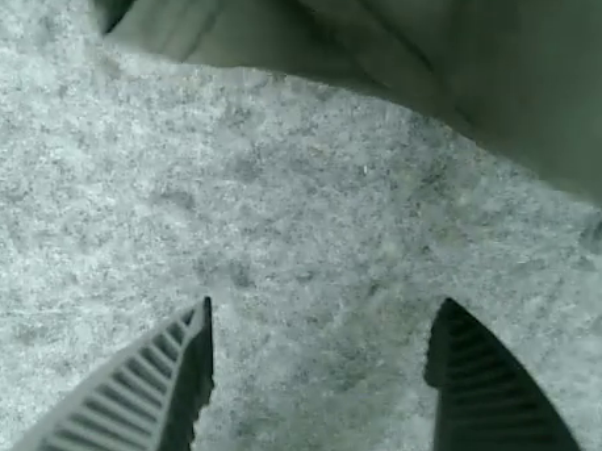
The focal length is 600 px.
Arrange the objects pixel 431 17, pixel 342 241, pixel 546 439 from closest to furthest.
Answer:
pixel 546 439
pixel 431 17
pixel 342 241

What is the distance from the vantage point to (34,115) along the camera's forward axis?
0.550ft

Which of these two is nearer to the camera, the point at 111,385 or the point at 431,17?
the point at 111,385

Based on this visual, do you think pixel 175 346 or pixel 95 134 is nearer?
pixel 175 346

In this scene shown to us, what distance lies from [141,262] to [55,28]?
0.251 ft

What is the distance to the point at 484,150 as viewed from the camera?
0.578ft

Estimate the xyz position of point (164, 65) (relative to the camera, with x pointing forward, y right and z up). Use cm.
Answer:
(15.9, -3.7, 4.3)

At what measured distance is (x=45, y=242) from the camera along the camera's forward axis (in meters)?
0.186

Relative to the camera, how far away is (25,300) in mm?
193

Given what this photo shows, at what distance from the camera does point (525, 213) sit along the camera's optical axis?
0.189m

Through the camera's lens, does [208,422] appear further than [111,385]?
Yes

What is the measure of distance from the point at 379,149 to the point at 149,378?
0.328 ft

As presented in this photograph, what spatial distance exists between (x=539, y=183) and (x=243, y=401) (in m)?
0.124

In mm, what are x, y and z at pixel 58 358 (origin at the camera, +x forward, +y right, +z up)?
(204, -84, -46)

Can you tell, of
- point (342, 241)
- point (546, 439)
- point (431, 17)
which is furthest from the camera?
point (342, 241)

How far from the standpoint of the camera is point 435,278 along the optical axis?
0.667ft

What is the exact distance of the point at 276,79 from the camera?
16.2 centimetres

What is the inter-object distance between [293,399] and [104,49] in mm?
138

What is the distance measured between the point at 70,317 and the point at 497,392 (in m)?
0.146

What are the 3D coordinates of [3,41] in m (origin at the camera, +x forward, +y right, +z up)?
(0.154, -0.079, 0.049)

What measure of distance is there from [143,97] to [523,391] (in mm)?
121

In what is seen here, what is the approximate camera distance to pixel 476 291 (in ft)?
0.677

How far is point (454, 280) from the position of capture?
0.204 meters
